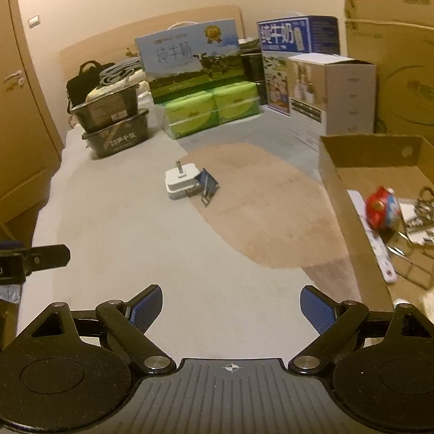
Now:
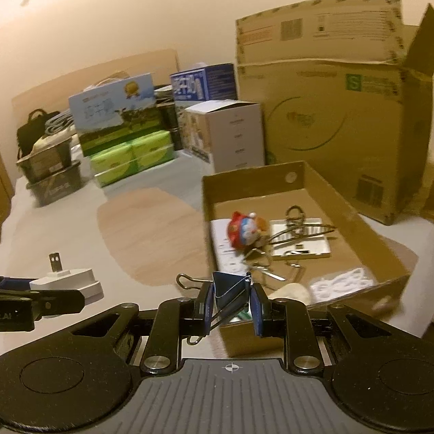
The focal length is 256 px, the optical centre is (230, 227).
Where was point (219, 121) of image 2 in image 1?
[336, 76]
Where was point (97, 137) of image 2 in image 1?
[171, 83]
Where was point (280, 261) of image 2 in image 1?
[417, 249]
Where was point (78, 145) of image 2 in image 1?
[145, 93]
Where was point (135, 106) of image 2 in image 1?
[217, 52]
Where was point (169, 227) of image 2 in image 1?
[278, 192]
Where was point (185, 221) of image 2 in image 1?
[296, 186]
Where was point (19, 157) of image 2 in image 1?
[71, 108]
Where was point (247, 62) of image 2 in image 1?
[359, 18]
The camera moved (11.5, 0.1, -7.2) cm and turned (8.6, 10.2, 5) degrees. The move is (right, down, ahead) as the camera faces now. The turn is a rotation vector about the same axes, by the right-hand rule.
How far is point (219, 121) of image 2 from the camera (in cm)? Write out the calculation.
Match in image 1: (336, 76)
Lens distortion: too large to triangulate
Depth ≈ 48.3 cm
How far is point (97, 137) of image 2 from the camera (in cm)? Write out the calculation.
Match in image 1: (171, 83)
Lens distortion: too large to triangulate
Depth ≈ 66.9 cm
